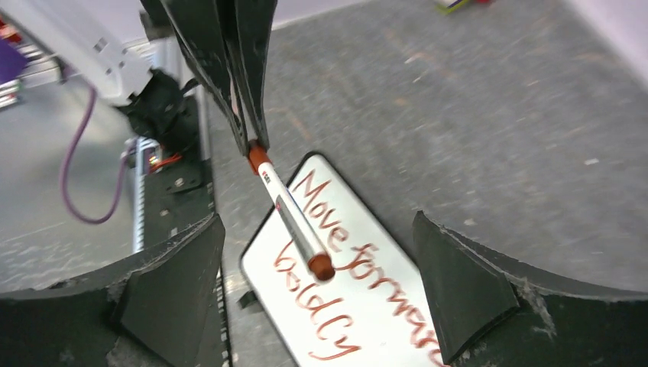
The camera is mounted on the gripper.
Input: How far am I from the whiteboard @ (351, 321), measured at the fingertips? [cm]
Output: 21.9
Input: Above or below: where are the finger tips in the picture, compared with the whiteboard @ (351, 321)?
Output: above
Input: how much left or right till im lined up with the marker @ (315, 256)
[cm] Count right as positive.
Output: -0.1
